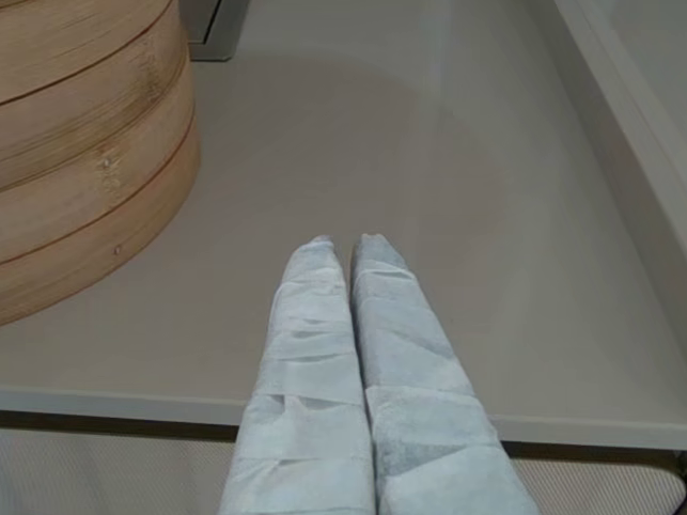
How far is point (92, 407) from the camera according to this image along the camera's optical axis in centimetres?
25.1

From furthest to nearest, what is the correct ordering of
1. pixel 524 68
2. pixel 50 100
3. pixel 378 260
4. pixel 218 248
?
pixel 524 68 → pixel 218 248 → pixel 50 100 → pixel 378 260

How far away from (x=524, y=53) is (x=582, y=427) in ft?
0.950

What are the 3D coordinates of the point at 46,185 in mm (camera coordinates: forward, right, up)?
(247, -110, 27)

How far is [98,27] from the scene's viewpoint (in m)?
0.240

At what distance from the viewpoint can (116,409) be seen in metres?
0.252

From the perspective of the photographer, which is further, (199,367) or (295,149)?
(295,149)

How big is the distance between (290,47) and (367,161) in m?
0.138

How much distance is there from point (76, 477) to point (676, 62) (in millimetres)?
438

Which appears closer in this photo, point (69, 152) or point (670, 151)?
point (69, 152)

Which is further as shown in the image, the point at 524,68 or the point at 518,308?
the point at 524,68

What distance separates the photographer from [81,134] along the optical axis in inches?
9.85

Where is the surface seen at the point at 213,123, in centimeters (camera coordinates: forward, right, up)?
(38.9, -7.5, 7.6)

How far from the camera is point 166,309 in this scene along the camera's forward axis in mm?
281

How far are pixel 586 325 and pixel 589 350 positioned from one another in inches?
0.56

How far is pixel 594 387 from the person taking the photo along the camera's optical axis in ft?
0.871

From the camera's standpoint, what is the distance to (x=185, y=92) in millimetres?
320

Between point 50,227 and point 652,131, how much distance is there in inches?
10.96

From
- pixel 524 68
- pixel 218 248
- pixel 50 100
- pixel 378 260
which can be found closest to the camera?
pixel 378 260

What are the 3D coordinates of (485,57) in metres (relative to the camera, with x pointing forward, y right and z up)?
(0.460, 0.091, 0.130)

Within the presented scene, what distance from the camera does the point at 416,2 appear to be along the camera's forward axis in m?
0.521

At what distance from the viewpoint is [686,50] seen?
0.478m
